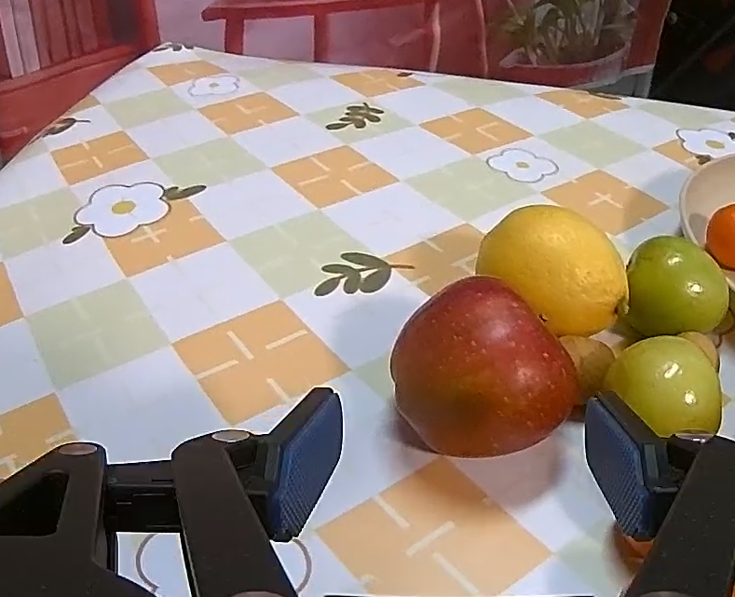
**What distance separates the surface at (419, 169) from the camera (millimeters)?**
Estimated at 411 mm.

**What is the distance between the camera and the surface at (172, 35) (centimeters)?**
77.5 cm or so.

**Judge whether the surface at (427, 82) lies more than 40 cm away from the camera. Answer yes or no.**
yes

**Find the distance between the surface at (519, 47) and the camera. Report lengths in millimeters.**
1101 mm, roughly.

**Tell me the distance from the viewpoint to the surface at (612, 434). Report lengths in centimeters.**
Roughly 12.5 cm.

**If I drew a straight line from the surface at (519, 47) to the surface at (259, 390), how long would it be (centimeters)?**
They're about 98.8 cm apart.

